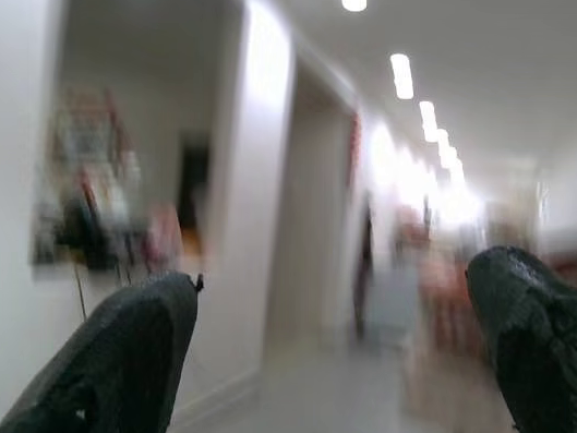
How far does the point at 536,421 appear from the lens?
7.0 cm

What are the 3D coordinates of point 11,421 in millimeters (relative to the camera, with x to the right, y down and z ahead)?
(-37, 27, 59)

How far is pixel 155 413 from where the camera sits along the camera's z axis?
0.254 ft

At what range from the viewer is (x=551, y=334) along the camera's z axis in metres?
0.068

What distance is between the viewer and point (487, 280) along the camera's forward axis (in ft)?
0.294

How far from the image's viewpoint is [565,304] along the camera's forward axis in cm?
6.8

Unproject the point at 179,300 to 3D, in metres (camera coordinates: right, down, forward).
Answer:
(-0.022, 0.017, 0.088)

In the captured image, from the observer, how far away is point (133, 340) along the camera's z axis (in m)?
0.072

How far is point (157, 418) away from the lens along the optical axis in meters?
0.078

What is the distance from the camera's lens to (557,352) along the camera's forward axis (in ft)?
0.218

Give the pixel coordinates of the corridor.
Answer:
[385,191]
